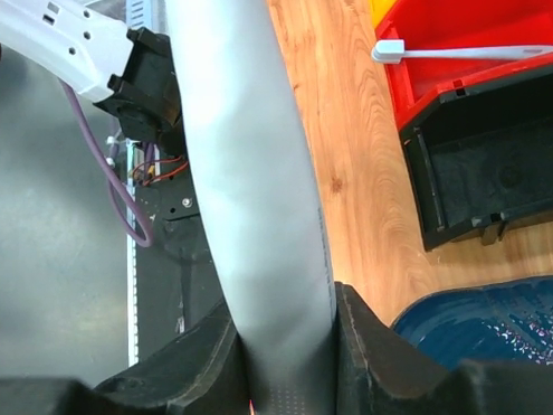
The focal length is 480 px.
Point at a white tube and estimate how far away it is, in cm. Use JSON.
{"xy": [248, 150], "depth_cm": 8.6}
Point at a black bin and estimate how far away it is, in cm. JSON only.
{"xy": [534, 149], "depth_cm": 44.3}
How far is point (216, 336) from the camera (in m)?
0.099
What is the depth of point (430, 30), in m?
0.489
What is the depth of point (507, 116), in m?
0.436
